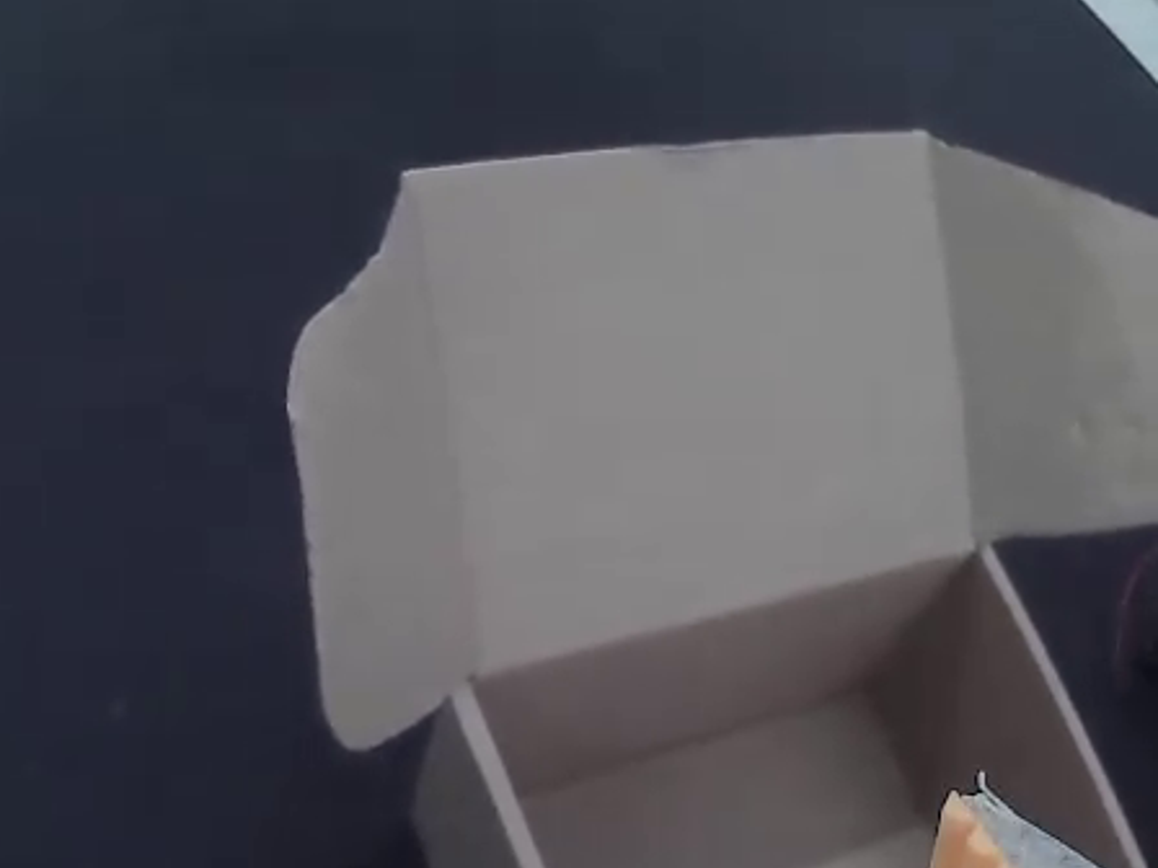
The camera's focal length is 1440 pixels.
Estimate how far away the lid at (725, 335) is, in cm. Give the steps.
Actual size ≈ 12.2 cm
Edges: (704, 147), (755, 602)
Apparent size = √((755 - 704)² + (602 - 147)²) = 458 px
Depth = focal length · actual size / apparent size = 1440 · 12.2 / 458 = 38.4 cm
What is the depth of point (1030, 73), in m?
0.724
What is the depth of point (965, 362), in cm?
37.8
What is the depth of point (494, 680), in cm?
35.9
